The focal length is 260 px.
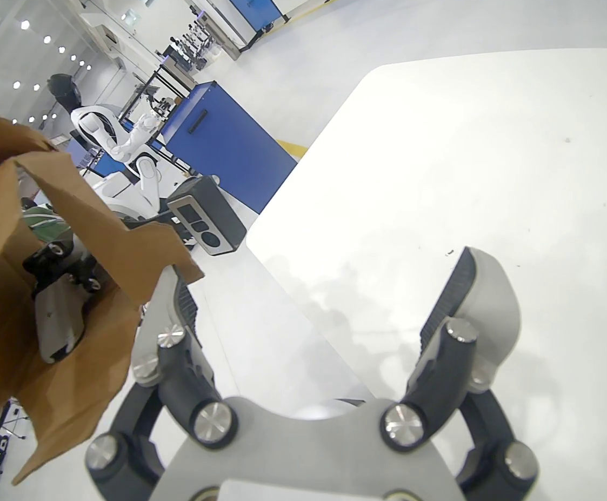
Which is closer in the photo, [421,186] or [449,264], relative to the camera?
[449,264]

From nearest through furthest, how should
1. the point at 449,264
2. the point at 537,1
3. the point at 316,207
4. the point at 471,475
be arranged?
the point at 471,475
the point at 449,264
the point at 316,207
the point at 537,1

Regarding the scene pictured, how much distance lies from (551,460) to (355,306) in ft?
0.835

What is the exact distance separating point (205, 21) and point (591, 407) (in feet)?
22.409

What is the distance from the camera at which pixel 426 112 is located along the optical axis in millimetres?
493

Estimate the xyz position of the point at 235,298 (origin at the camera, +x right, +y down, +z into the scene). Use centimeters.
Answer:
(-43.6, 31.9, 176.1)

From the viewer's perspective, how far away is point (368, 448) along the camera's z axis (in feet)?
0.175

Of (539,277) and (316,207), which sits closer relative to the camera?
(539,277)

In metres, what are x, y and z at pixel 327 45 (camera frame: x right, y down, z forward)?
(0.293, -2.330, 2.854)

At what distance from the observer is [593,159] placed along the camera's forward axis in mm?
288

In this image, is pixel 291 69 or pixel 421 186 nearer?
pixel 421 186

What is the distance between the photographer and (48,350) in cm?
12.5

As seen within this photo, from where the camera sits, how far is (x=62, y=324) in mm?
131

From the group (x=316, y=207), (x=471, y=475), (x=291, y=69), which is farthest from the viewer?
(x=291, y=69)

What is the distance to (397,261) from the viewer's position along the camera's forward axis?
1.281 feet

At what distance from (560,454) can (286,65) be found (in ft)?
13.810

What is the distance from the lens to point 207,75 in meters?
5.221

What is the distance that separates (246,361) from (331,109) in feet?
6.605

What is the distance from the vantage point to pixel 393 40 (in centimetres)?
206.2

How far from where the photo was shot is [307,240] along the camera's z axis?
53.4 cm

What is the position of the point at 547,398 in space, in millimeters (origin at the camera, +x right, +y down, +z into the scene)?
(231, 139, 229)

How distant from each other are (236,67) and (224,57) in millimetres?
451
